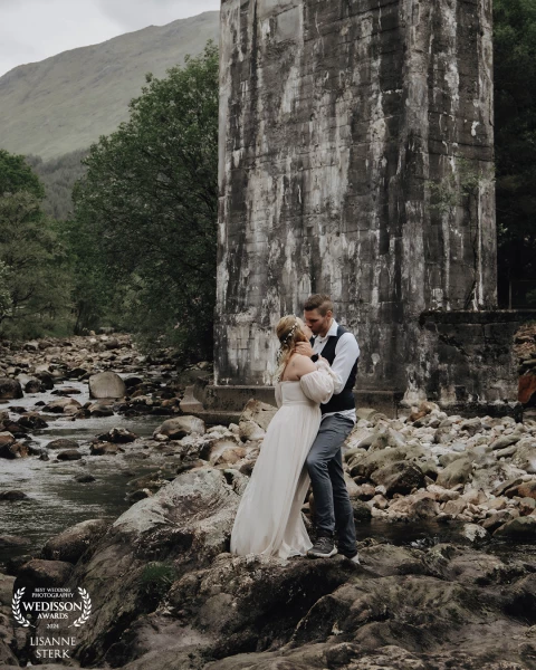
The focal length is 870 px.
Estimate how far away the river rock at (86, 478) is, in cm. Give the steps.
Endpoints: (75, 478), (95, 478)
Real size ≈ 29.0 cm
Apparent size = 95 - 75 = 20 px
Distance from the camera = focal length × real size / apparent size = 870 × 29.0 / 20 = 1261.5 cm
